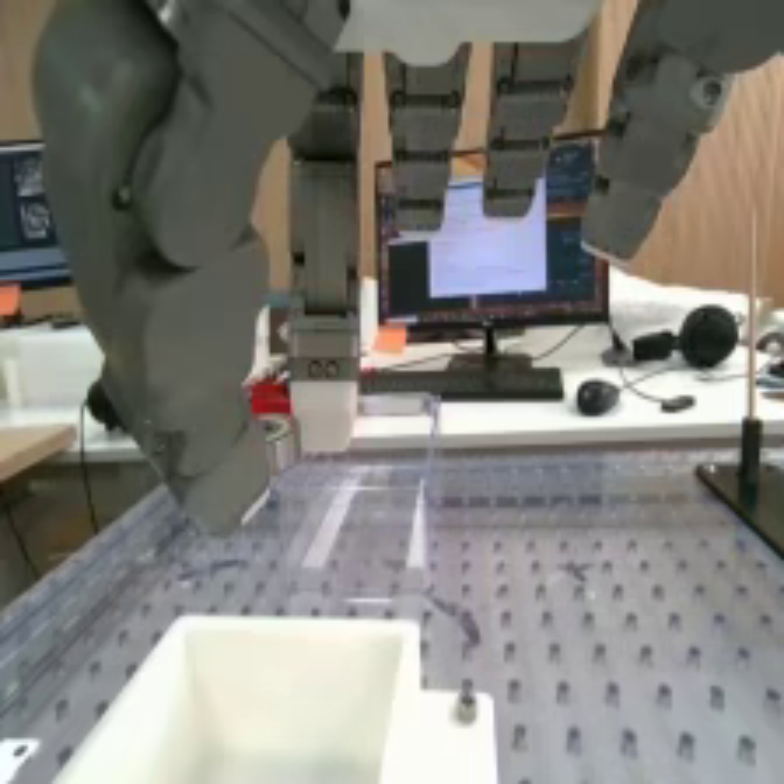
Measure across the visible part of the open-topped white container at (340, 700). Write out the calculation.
Real span ≈ 15.6 cm
Endpoints: (117, 700), (491, 700)
Apparent span = 491 - 117 = 374 px
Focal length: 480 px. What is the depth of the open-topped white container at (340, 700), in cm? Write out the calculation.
Depth = focal length * real span / apparent span = 480 * 15.6 / 374 = 20.0 cm
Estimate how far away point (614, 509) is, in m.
0.394
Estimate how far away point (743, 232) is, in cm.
233.5
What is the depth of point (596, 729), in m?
0.219
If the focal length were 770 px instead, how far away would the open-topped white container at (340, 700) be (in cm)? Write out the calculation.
Depth = focal length * real span / apparent span = 770 * 15.6 / 374 = 32.1 cm
